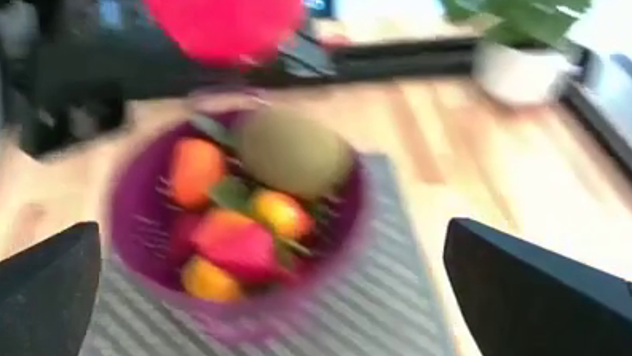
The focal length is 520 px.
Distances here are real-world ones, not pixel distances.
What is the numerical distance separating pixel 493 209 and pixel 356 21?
0.412 meters

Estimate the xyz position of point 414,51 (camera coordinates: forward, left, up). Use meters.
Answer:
(0.760, -0.136, 0.179)

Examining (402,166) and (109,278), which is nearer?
(109,278)

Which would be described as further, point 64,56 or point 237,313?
point 237,313

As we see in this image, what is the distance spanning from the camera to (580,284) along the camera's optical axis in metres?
0.081

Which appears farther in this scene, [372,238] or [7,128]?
[7,128]

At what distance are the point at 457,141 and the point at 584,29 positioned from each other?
6.74 inches

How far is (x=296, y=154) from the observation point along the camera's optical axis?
11.91 inches

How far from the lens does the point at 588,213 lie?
0.566 meters

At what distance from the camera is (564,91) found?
2.295 ft

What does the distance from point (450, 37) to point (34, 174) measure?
598 millimetres

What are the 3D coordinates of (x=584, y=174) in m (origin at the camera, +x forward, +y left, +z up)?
(0.606, -0.284, 0.004)

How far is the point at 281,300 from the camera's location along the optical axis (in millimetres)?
246

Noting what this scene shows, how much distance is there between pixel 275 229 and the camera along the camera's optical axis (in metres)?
0.292

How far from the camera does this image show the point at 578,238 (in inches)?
21.34

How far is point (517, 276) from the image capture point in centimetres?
9.1

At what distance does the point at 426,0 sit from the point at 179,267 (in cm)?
267.8
